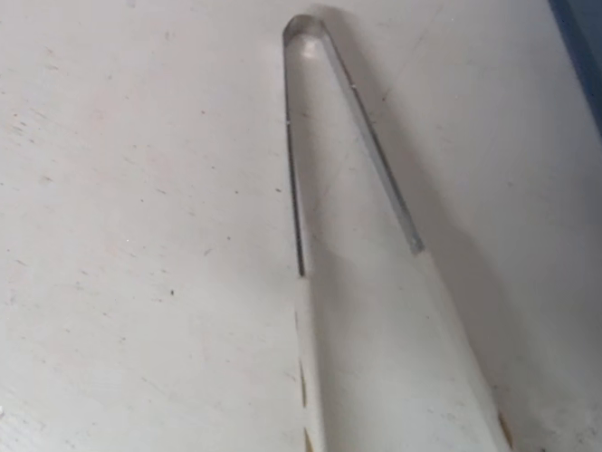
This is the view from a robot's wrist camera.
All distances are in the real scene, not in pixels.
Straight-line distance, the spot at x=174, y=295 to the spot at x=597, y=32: 14 cm.
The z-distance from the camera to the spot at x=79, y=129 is 22 cm.
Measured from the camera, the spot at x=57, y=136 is 22 cm away.
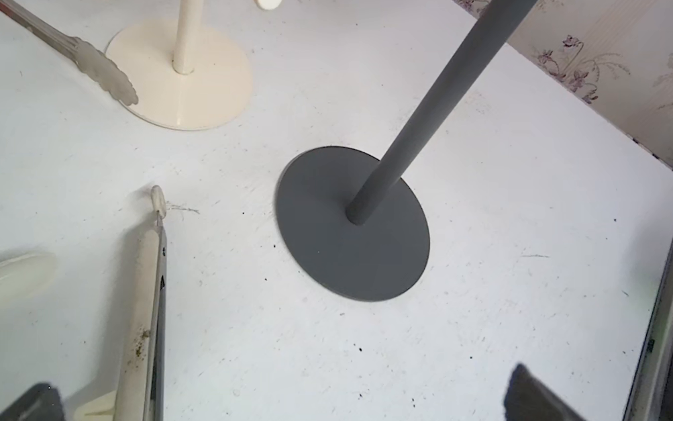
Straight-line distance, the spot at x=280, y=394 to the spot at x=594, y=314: 30 cm.
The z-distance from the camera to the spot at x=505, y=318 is 41 cm.
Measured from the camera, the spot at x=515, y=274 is 44 cm away.
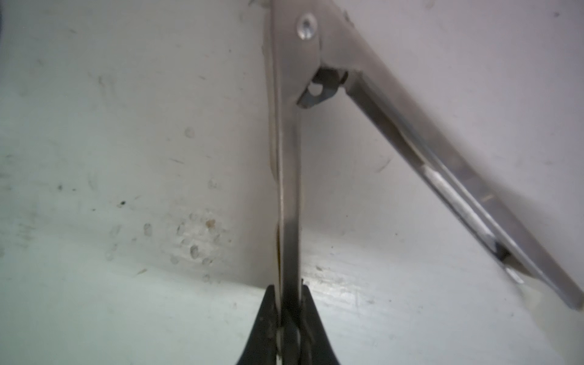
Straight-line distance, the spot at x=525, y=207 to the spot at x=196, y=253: 16 cm.
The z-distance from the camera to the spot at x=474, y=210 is 9 cm.
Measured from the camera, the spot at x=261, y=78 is 8 cm away.
